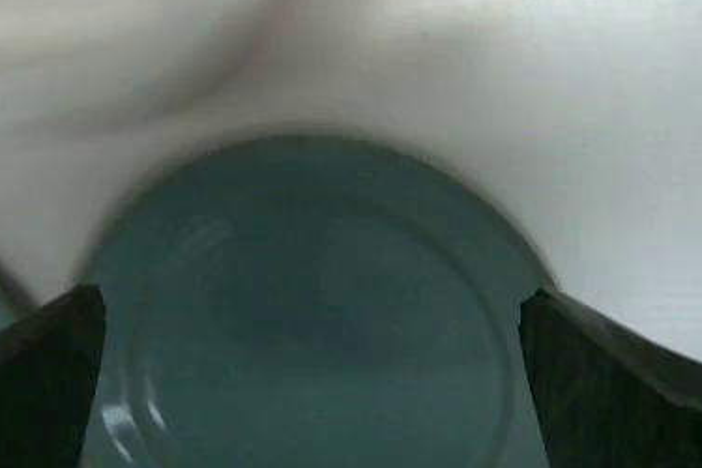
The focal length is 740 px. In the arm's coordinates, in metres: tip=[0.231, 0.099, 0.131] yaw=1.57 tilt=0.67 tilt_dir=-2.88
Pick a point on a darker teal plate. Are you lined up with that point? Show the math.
Darker teal plate: at (315, 433)
Where the gripper would land if lowered vertically: (390, 172)
Offset right in the image ≈ -0.031 m
Offset up in the image ≈ -0.116 m
Image right, in the arm's axes = (cos(yaw), sin(yaw)) = (cos(1.57), sin(1.57)) = (0.001, 1.000)
Image up, in the arm's axes = (-sin(yaw), cos(yaw)) = (-1.000, 0.001)
Move = offset right · image right + offset up · image up = -0.031 · (0.001, 1.000) + (-0.116) · (-1.000, 0.001) = (0.116, -0.031) m
Goal = tip + move = (0.231, 0.099) + (0.116, -0.031) = (0.347, 0.068) m
Length of the move = √(0.116² + (-0.031)²) = 0.120 m
Lined up (within 0.02 m)? 0.120 ≥ 0.02, so no
